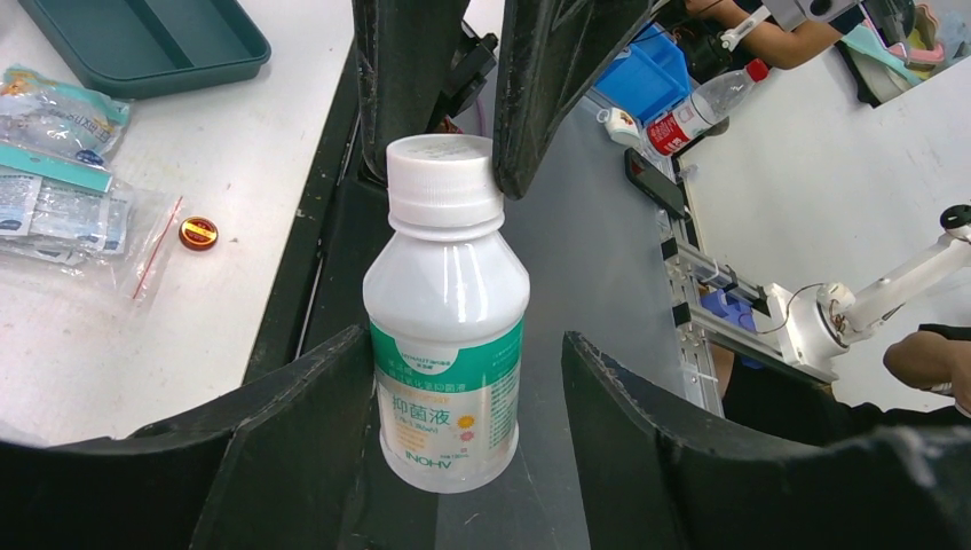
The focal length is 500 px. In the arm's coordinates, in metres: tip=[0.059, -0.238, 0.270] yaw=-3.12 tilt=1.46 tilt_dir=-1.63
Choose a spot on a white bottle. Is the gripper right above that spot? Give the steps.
White bottle: at (447, 298)
Going straight down, the gripper lands at: (465, 337)
Gap right in the image ~ -0.025 m
Gap up in the image ~ -0.008 m, after correcting for the viewing angle (in raw pixels, the point is above the landing spot)
Image right, in the arm's axes = (cos(yaw), sin(yaw)) = (cos(-3.12), sin(-3.12)) = (-1.000, -0.022)
Image up, in the arm's axes = (-sin(yaw), cos(yaw)) = (0.022, -1.000)
Move = gap right * image right + gap up * image up = -0.025 * (-1.000, -0.022) + (-0.008) * (0.022, -1.000) = (0.025, 0.009) m
Target = tip + move = (0.059, -0.238) + (0.025, 0.009) = (0.084, -0.229) m
Length of the move = sqrt(0.025**2 + 0.009**2) = 0.027 m
Lined up (within 0.02 m)? 0.027 >= 0.02, so no
